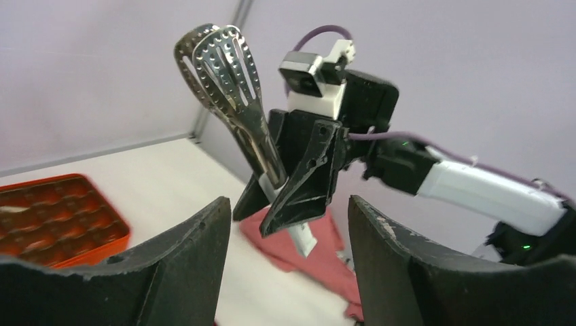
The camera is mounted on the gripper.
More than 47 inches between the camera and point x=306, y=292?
no
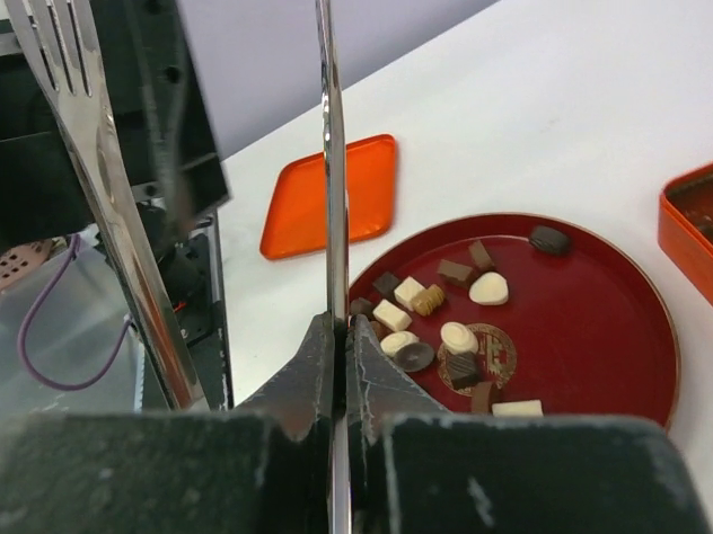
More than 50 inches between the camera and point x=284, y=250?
no
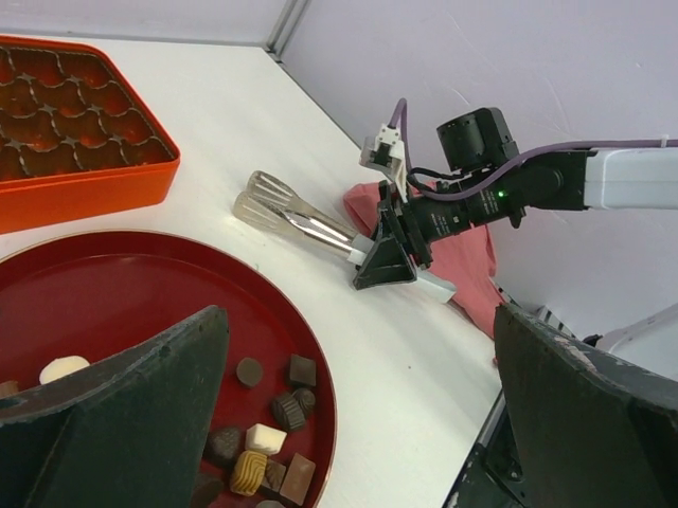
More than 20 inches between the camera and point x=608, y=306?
yes
